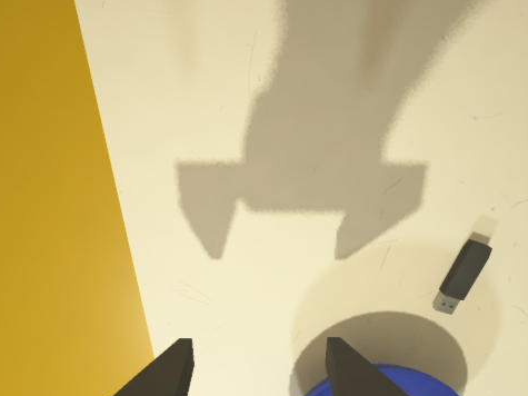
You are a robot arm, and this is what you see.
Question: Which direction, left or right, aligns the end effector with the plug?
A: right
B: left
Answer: A

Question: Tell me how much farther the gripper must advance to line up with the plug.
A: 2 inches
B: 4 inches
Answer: A

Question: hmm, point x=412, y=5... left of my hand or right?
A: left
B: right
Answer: B

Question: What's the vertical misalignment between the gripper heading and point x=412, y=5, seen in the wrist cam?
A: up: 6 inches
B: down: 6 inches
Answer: A

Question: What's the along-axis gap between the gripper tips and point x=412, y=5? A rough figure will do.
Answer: 2 inches

